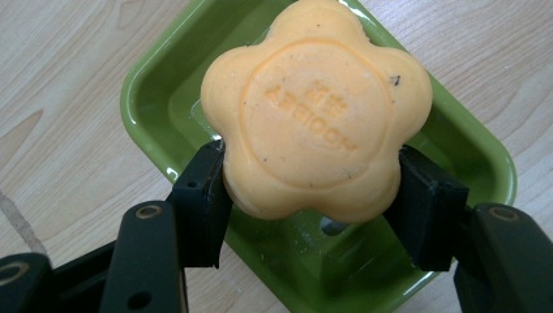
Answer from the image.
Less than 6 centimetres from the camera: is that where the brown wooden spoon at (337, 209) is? no brown wooden spoon in view
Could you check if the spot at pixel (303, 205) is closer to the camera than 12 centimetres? yes
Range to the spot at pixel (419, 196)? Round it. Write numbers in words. seven centimetres
